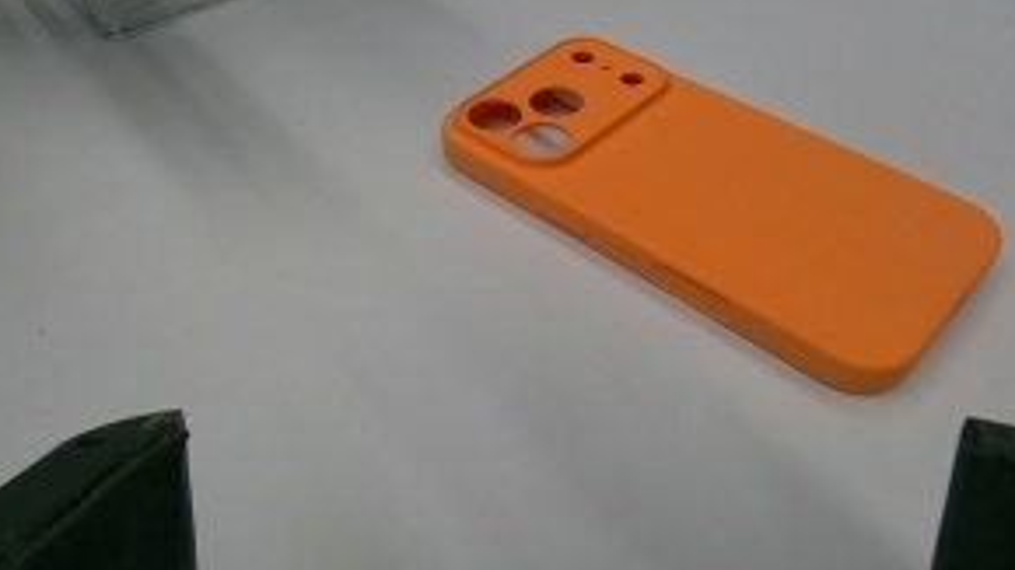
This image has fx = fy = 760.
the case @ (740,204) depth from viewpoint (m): 0.208
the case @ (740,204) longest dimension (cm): 14.6
